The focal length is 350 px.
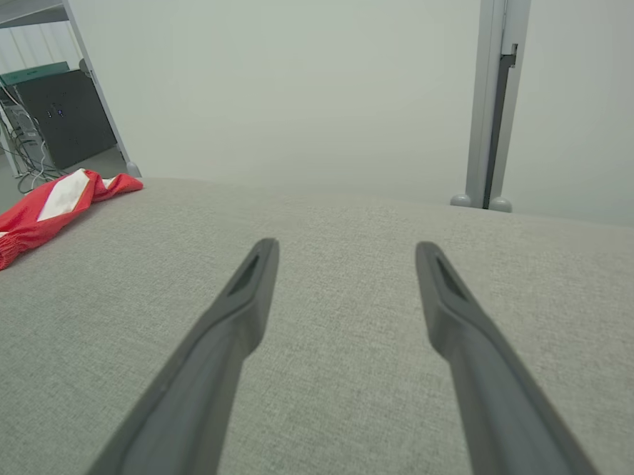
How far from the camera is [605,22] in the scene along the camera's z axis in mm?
418

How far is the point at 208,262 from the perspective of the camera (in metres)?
0.331

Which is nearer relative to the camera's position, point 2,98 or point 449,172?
point 449,172

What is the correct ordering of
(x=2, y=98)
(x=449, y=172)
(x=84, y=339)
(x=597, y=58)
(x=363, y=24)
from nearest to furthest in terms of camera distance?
(x=84, y=339)
(x=597, y=58)
(x=363, y=24)
(x=449, y=172)
(x=2, y=98)

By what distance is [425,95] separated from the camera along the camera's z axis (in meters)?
0.585

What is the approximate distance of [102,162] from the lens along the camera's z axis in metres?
1.985

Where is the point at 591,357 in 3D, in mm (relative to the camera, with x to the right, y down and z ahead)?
(160, 71, 187)

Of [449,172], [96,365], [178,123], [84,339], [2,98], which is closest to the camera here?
[96,365]

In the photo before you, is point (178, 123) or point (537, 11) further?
point (178, 123)

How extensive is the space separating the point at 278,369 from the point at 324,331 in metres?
0.038

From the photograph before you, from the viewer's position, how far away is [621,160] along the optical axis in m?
0.488

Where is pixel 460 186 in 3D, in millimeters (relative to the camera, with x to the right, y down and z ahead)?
(273, -98, 638)

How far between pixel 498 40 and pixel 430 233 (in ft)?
1.241

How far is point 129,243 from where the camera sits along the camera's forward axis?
38.6 centimetres

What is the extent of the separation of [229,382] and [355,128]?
2.177 feet

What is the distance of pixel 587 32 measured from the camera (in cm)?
43.3

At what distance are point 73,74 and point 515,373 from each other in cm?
249.6

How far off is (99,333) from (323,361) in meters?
0.174

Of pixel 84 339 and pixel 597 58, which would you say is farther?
pixel 597 58

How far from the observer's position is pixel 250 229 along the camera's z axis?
14.86 inches

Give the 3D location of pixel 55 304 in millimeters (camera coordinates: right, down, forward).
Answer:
(-222, 57, 313)

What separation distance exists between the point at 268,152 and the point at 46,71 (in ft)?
5.679

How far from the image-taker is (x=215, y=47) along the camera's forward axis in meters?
0.744
